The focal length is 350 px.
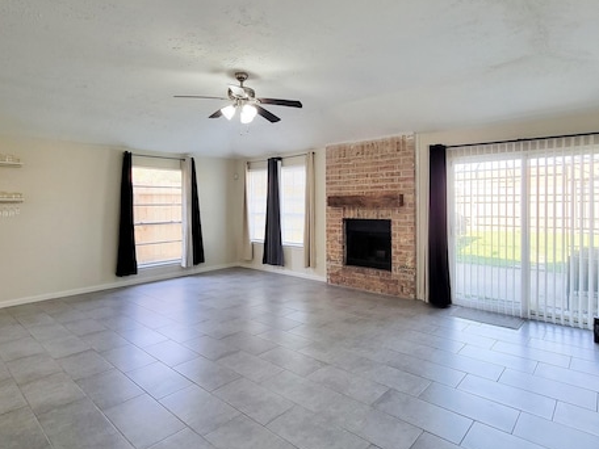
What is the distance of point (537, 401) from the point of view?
8.55 feet

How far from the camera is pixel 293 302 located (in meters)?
5.33

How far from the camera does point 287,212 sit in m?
7.29

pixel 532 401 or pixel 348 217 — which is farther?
pixel 348 217

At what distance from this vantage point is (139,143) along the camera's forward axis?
6322 mm

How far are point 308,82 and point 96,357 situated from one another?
3.53m

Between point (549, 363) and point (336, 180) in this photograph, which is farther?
point (336, 180)

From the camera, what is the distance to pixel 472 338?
3.80 meters

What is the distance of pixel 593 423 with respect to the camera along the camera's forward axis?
2333mm

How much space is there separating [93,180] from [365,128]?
4.67 m

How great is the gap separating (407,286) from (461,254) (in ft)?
3.19

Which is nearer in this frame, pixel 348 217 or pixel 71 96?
pixel 71 96

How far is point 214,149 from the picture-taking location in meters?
7.19

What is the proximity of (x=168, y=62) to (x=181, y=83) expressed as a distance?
1.93 feet

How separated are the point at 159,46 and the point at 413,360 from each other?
11.8 feet

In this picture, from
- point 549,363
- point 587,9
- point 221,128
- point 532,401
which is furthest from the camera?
point 221,128

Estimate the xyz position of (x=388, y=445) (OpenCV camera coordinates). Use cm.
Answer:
(54, 133, 219)

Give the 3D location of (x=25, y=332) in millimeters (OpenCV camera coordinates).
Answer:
(-3152, 1233, 4296)

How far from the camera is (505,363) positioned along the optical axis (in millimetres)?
3206

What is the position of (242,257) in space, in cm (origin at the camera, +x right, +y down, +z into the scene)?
(-131, 75, 833)

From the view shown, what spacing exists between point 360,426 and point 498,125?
397cm

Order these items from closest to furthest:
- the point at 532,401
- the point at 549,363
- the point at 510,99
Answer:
the point at 532,401
the point at 549,363
the point at 510,99

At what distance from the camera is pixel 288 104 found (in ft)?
10.8
